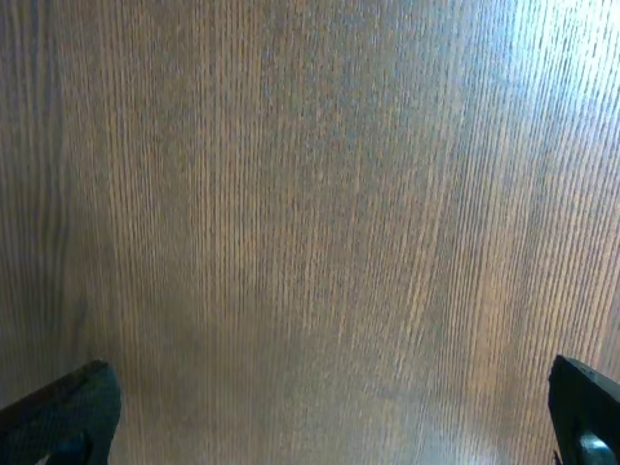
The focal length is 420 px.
[request] Tell me how far into the scene the spot at x=485, y=385 sits, measured from the camera. [m] Number only.
[reply] 0.236
[request] Depth reading at the spot at x=71, y=380? [m] Number only.
[reply] 0.082
[request] What's the depth of the spot at x=7, y=79 in this frame? [m] Number only.
[reply] 0.215
[request] Depth of the spot at x=479, y=330 from the viewer? [m] Number only.
[reply] 0.227
